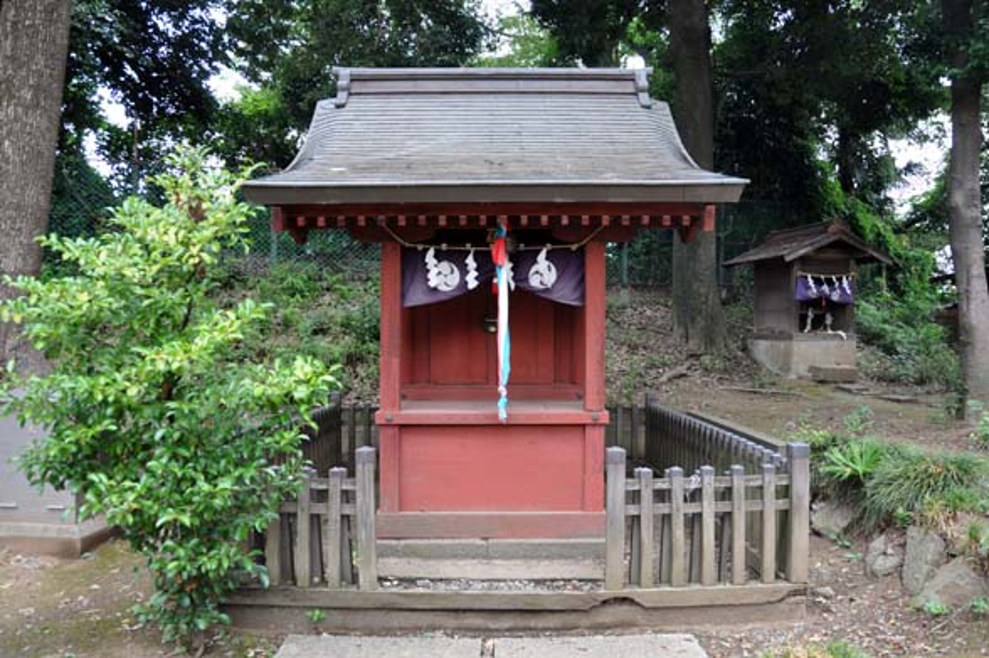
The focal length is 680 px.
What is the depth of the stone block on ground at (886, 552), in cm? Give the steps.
Endpoints: (883, 533), (883, 576)
Real size ≈ 33.4 cm
Size in pixels = 576 − 533 = 43 px
Distance = focal length × real size ÷ size in pixels = 680 × 33.4 ÷ 43 = 528.2 cm
